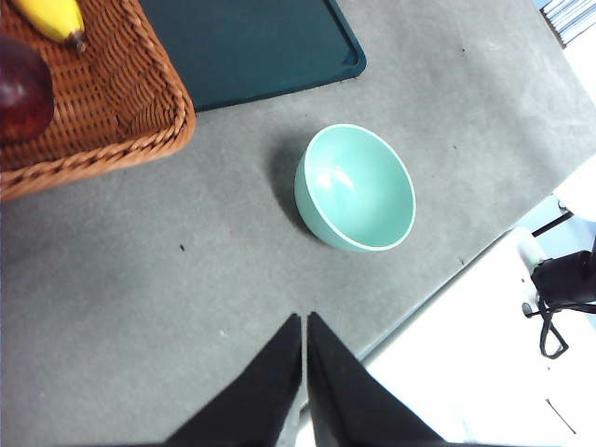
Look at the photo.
Prompt: Estimate how far from the lens the point at (459, 135) is. Report lengths in millimeters. Number only.
Response: 573

Prompt: What is the direct line distance between the plum @ (20, 88) and the point at (121, 317), in millimeters? Number only.
Response: 153

Prompt: In this picture, how far from the camera is the plum @ (20, 88), in millimeters? Number only.
Response: 240

Prompt: How far away does the point at (567, 358) sit from the point where this was shot, in millimeters? Number only.
Response: 528

Prompt: Measure the point at (45, 237) to the point at (91, 380), straight line. Report lengths in millimeters. Number only.
Response: 98

Prompt: the camera and the point at (121, 317) more than 500 mm apart?
Response: No

